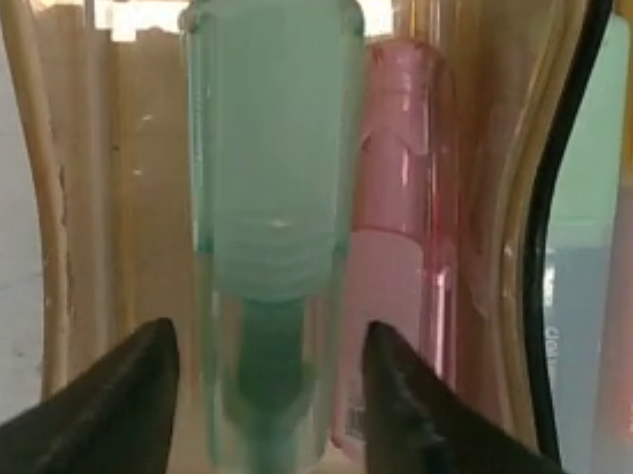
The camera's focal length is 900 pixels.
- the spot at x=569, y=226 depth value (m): 0.18
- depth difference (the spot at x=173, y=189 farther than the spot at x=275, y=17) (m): 0.03
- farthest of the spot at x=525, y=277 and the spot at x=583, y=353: spot at x=583, y=353
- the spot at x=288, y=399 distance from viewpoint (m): 0.16
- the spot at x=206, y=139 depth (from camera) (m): 0.15
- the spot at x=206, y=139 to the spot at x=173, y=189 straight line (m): 0.03
